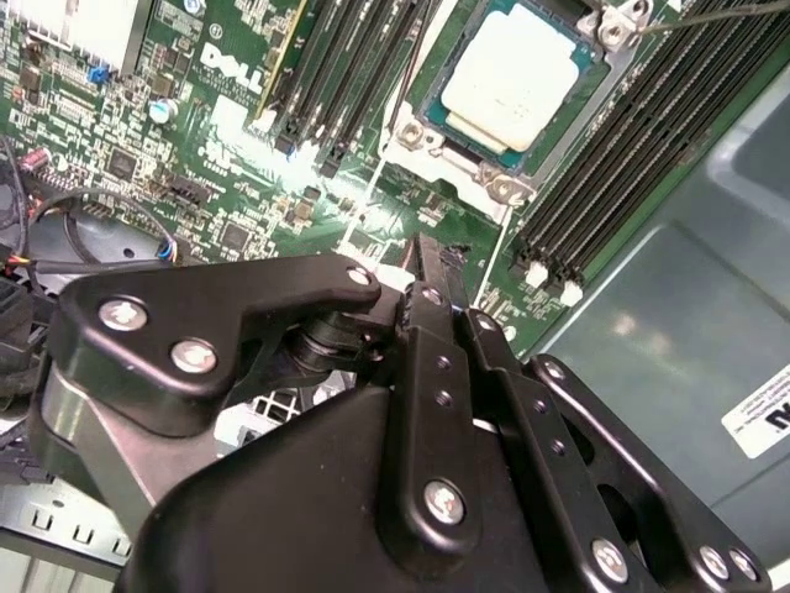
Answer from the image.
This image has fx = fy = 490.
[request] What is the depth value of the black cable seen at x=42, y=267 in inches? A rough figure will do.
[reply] 9 in
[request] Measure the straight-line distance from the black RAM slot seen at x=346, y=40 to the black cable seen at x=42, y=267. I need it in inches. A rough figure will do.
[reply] 7 in
